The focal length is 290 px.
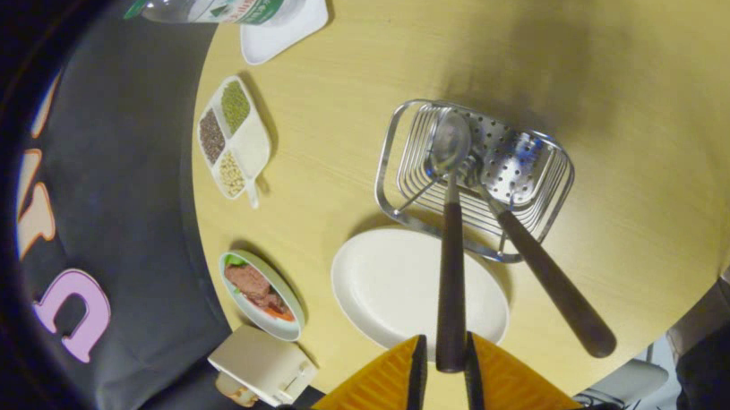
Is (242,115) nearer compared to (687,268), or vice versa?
(687,268)

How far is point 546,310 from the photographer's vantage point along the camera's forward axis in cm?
24.1

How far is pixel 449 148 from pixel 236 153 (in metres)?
0.291

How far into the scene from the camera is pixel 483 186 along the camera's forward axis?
216 millimetres

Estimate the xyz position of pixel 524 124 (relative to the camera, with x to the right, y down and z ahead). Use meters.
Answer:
(0.121, -0.077, 0.200)

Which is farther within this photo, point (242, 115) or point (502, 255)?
point (242, 115)

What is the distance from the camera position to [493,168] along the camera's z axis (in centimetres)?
21.8

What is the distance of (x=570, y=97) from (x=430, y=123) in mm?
120

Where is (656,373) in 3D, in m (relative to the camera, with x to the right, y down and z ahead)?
(0.707, 0.507, 0.337)

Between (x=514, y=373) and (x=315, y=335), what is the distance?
1.521 feet

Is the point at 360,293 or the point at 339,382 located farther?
the point at 339,382

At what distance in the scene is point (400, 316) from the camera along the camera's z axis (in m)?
0.341

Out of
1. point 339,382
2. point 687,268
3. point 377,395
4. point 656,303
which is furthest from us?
point 339,382

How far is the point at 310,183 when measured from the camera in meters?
0.341

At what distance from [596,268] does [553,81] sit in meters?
0.195

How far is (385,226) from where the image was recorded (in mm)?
302

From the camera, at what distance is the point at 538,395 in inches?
2.62

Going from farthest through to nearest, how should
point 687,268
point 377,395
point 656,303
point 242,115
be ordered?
point 242,115 → point 656,303 → point 687,268 → point 377,395

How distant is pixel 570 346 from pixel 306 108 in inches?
17.10

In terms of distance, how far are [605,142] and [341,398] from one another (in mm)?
251

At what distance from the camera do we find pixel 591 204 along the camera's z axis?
186 mm

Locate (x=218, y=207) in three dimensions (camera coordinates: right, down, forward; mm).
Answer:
(-263, -2, 472)

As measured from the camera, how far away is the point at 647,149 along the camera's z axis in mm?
144
